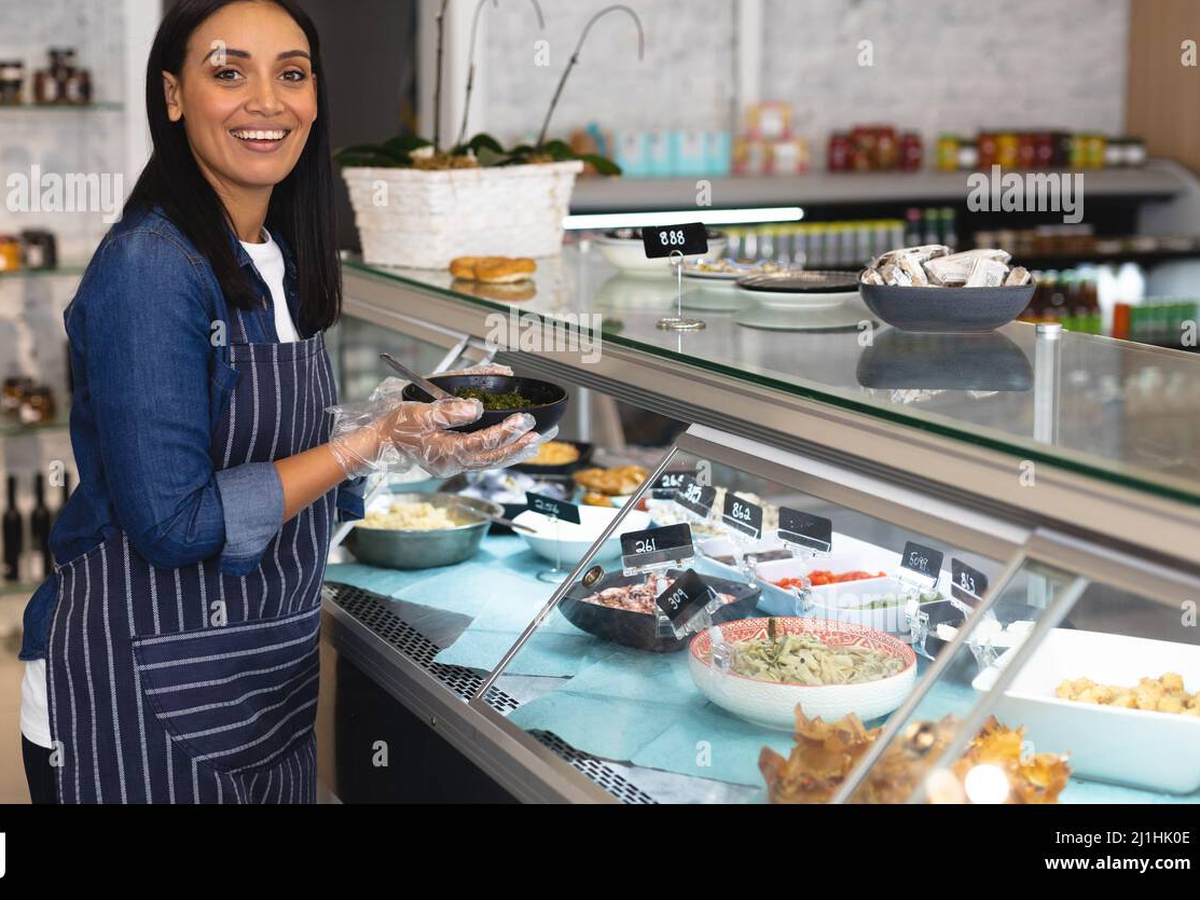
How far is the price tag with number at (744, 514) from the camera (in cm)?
217.4
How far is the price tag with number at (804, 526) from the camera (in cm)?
215.2
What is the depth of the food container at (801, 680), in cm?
199.0
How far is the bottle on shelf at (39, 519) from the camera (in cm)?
520.3
